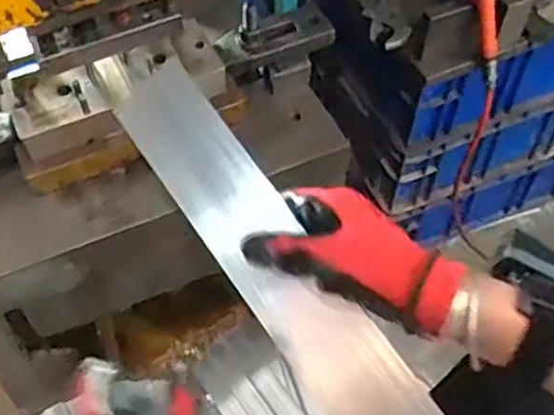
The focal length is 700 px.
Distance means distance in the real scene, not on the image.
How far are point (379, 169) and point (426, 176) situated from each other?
3.35 inches

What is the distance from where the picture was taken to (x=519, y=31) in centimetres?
94.2

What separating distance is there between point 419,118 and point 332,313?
644 millimetres

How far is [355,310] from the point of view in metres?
0.447

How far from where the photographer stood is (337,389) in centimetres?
45.9

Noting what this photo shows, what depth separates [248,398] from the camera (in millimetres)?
643

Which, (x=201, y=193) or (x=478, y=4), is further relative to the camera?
(x=478, y=4)

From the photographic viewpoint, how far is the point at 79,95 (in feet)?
1.938

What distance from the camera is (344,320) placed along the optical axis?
0.452m

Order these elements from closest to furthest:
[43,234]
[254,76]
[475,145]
[43,234] → [254,76] → [475,145]

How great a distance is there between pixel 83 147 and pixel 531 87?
757 mm

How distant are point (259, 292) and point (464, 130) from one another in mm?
703

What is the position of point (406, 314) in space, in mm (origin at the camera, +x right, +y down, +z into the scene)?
(76, 63, 422)

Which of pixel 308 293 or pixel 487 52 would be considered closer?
pixel 308 293

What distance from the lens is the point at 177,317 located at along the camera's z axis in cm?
117.1

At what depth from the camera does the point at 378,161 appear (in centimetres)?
120.9

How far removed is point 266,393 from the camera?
0.637 m

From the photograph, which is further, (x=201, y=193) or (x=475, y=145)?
(x=475, y=145)

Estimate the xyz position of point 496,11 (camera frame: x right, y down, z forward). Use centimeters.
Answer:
(27.1, -24.3, 88.6)

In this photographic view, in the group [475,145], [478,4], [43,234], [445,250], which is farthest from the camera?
[445,250]

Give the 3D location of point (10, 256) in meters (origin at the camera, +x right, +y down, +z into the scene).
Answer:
(-0.235, 0.043, 0.597)

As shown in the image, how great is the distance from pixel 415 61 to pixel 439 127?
179mm

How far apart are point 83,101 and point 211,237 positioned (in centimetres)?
19.8
